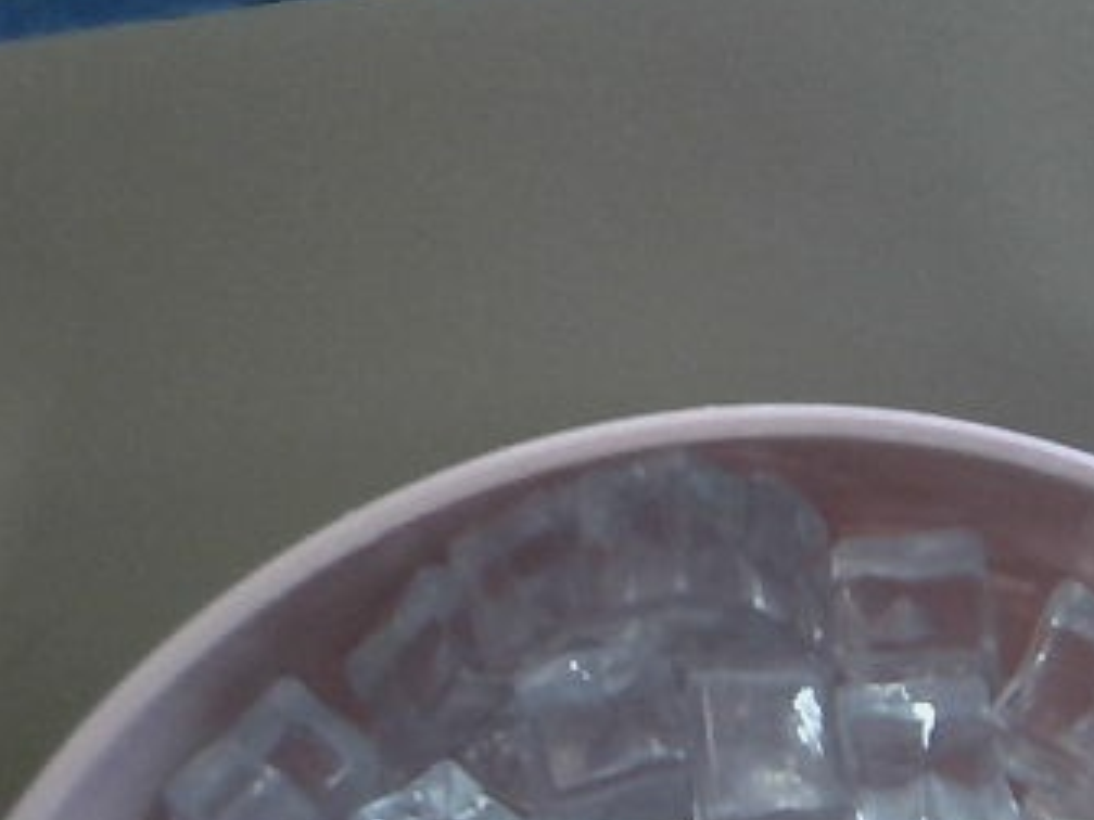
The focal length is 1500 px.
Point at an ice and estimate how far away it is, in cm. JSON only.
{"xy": [913, 610], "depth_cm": 21.2}
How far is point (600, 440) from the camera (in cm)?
16.4
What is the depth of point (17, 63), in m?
0.263
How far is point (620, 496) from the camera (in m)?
0.198
